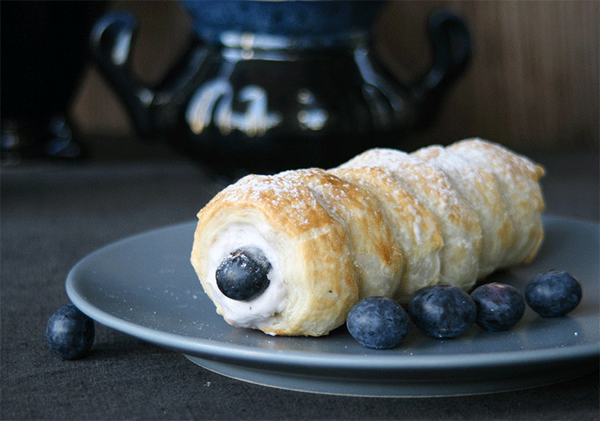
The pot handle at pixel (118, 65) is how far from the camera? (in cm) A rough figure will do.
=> 47 centimeters
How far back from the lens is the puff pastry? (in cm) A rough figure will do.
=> 28 centimeters
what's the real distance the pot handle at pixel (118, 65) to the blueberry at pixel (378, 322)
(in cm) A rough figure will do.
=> 25 centimeters
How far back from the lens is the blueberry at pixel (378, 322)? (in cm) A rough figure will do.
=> 26 centimeters
